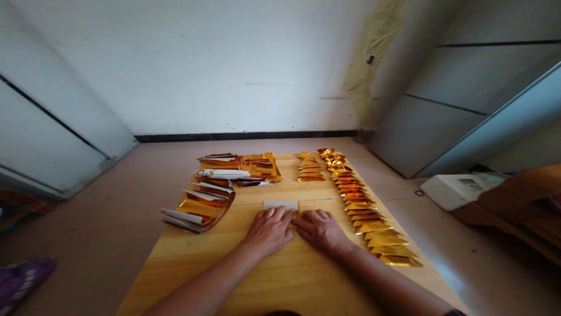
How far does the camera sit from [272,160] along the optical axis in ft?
1.856

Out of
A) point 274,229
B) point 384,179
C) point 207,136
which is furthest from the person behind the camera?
point 207,136

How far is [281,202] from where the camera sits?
1.487 feet

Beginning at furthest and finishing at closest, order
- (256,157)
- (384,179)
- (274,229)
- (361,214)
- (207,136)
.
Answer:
(207,136) > (384,179) > (256,157) > (361,214) > (274,229)

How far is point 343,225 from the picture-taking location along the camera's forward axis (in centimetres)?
38.8

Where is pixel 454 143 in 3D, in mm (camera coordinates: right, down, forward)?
(1116, -127, 924)

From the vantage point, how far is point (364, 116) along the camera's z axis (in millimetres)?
1571

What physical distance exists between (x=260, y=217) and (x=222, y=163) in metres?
0.307

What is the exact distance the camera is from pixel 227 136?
1747 mm

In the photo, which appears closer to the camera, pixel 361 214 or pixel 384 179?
pixel 361 214

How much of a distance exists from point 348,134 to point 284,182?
5.270 ft

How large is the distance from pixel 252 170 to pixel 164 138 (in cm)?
162.6

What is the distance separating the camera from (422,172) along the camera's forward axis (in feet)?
3.823

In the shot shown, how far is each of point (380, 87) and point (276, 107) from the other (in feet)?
3.124

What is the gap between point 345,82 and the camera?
4.425ft

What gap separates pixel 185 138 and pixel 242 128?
2.214 ft

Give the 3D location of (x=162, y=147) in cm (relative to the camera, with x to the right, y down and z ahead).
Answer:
(-142.6, -17.0, 187.6)

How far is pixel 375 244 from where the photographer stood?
34.8 cm

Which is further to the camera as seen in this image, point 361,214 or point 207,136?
point 207,136

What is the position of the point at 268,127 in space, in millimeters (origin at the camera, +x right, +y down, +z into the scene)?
(-134, -446, 1649)

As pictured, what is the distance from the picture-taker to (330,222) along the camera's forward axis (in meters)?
0.352

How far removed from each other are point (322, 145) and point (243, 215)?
4.444 feet

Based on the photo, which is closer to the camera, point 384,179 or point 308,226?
point 308,226
